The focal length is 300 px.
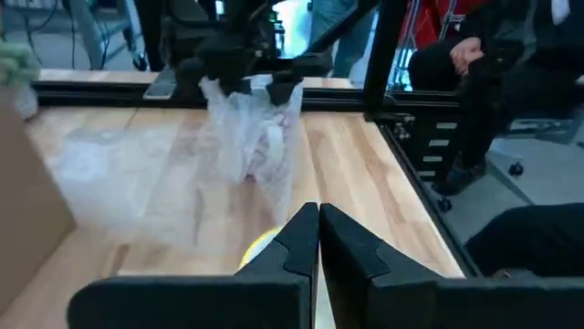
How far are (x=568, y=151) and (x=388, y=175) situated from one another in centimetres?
197.3

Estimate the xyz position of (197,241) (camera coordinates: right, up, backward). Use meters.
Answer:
(-0.107, -0.082, -0.327)

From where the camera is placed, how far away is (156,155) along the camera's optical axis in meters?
0.45

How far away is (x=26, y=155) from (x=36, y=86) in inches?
16.51

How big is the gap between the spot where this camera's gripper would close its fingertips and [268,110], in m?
0.27

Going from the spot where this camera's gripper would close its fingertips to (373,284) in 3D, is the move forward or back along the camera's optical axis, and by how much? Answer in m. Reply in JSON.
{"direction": "back", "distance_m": 0.054}

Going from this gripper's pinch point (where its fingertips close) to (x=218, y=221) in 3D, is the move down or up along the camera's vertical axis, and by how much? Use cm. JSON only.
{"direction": "down", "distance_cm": 4.5}

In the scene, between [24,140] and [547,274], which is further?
[547,274]

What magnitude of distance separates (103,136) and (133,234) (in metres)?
0.24

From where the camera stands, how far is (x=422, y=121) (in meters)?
0.62

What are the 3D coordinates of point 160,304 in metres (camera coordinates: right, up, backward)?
(-0.016, -0.016, -0.034)

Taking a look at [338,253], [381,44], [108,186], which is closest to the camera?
[338,253]

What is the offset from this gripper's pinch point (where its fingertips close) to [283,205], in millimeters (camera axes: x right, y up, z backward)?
(-24, -29, -274)

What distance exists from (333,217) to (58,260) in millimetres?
329

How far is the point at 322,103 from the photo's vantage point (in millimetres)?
610

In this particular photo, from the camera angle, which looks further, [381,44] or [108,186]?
[381,44]

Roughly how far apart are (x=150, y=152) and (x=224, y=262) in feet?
0.79

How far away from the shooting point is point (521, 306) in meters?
0.04

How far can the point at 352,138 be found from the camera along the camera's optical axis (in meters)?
0.55

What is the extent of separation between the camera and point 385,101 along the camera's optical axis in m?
0.60

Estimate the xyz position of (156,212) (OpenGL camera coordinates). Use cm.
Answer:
(-16.6, -5.4, -35.4)

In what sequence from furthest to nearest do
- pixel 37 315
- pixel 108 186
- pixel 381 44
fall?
pixel 381 44 > pixel 108 186 > pixel 37 315

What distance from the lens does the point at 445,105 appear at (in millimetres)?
616

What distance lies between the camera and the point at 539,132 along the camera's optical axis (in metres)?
1.63

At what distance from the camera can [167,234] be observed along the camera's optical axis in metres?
0.33

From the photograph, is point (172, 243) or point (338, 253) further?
point (172, 243)

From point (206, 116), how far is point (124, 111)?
150 millimetres
